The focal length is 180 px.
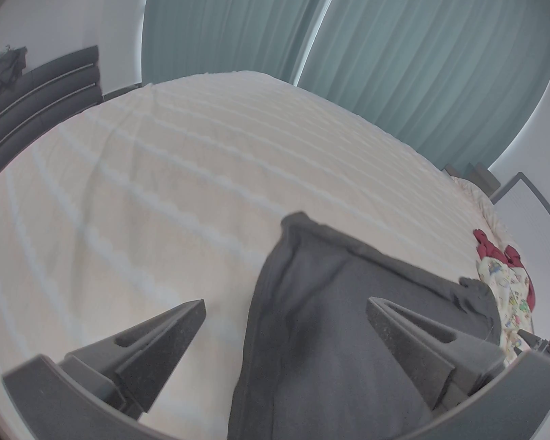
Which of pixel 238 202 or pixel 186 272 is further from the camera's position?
pixel 238 202

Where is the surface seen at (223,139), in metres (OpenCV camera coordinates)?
(-0.095, -0.145, 0.298)

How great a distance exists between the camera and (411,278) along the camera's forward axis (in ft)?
0.71

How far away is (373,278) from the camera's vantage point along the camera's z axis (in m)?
0.20

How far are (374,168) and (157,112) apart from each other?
546mm

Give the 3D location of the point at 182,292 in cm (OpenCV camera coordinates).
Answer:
(-8.2, 6.4, 14.0)

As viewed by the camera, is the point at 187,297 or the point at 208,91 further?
the point at 208,91

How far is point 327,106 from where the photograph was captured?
72.3 centimetres

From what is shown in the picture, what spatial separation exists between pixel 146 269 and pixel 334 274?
0.19 m

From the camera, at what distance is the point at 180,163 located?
23.2 centimetres

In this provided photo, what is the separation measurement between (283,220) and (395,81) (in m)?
1.34

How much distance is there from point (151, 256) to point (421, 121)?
159.6cm

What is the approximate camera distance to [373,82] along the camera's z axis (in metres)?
0.88

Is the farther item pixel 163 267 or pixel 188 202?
pixel 188 202

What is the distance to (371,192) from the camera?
33.4 centimetres

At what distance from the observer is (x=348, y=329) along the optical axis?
151 millimetres

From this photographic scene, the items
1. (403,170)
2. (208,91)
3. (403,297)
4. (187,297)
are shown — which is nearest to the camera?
(187,297)

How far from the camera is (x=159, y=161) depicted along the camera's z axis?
222 mm

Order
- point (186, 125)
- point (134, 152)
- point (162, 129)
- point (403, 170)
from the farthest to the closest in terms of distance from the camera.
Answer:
point (403, 170)
point (186, 125)
point (162, 129)
point (134, 152)

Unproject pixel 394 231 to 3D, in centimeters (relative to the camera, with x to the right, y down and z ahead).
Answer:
(21.5, 2.2, 27.9)

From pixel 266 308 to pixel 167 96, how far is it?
543mm

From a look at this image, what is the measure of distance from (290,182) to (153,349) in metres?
0.26

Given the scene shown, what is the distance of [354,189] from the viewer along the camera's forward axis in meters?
0.32
